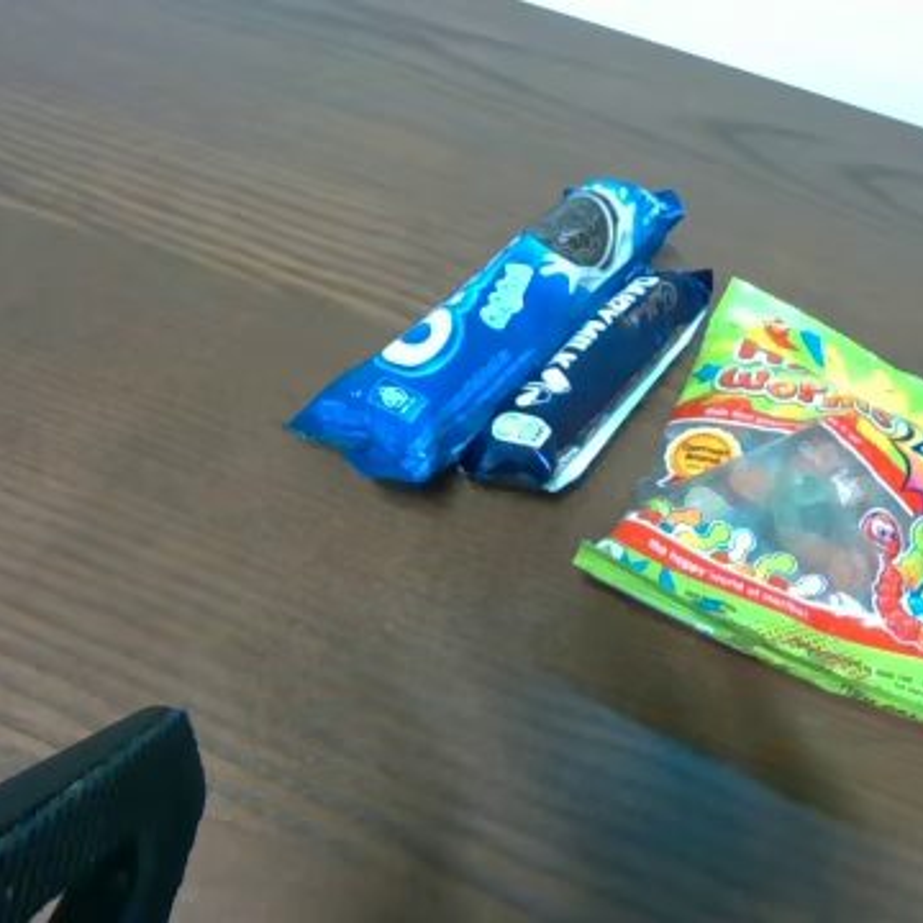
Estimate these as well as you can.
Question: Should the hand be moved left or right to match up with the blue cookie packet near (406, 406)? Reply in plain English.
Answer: The blue cookie packet near (406, 406) lies to the gripper's left.

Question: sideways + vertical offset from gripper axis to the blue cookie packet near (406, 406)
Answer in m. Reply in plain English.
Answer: Aligning the claw with the blue cookie packet near (406, 406) in gripper coordinates takes 0.050 m left and 0.022 m down.

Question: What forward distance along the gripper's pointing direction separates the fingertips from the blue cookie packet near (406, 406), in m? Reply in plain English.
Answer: To be level with the blue cookie packet near (406, 406), the gripper must still advance 0.159 m.

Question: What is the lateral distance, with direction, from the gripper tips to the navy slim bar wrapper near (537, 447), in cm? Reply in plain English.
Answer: The lateral move that lines the hand up with the navy slim bar wrapper near (537, 447) is 1.2 cm left.

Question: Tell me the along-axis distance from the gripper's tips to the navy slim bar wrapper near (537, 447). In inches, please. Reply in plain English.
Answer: For the fingertips to be even with the navy slim bar wrapper near (537, 447), the arm must advance 6.6 in.

